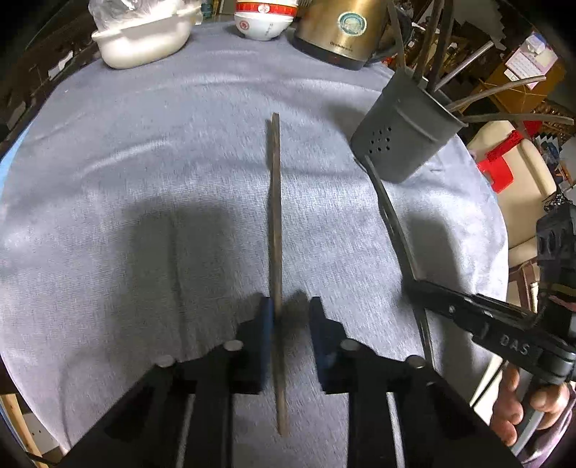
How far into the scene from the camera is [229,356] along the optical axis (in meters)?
0.07

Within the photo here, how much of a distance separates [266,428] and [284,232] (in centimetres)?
13.0

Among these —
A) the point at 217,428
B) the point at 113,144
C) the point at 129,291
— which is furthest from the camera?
the point at 113,144

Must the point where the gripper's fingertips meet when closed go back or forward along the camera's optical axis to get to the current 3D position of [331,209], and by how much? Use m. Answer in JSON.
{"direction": "forward", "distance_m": 0.036}

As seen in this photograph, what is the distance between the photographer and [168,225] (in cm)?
12.8

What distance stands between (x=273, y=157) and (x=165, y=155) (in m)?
0.09

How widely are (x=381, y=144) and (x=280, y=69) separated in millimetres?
198

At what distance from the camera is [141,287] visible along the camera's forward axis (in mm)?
111

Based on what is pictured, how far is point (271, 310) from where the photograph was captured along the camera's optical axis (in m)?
0.11

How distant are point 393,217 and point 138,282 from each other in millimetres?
206

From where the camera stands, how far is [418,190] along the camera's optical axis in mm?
210

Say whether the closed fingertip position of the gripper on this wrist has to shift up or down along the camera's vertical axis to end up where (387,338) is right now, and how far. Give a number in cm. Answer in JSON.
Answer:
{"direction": "down", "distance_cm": 3.3}

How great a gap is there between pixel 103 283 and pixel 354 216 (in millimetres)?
190

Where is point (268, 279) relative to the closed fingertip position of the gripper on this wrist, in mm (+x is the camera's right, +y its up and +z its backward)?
(-11, 15, -4)

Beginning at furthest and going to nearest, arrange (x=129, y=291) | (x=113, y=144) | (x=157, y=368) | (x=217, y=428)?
(x=113, y=144)
(x=129, y=291)
(x=157, y=368)
(x=217, y=428)

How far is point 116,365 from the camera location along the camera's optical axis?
0.09 meters

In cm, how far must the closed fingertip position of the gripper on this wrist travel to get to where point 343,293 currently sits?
4.2

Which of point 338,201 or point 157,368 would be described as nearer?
point 157,368

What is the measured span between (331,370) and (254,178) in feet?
0.44

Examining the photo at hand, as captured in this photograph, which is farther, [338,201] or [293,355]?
[338,201]

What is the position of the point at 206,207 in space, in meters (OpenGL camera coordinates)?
(-0.054, 0.027, -0.139)

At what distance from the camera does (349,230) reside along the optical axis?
6.47 inches

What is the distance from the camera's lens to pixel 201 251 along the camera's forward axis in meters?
0.13

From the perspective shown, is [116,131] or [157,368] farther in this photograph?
[116,131]

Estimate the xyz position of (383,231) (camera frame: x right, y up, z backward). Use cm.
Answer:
(8.1, 1.4, -17.5)

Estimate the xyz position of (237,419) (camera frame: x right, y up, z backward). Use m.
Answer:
(-0.030, -0.102, -0.099)

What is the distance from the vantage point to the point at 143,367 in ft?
0.31
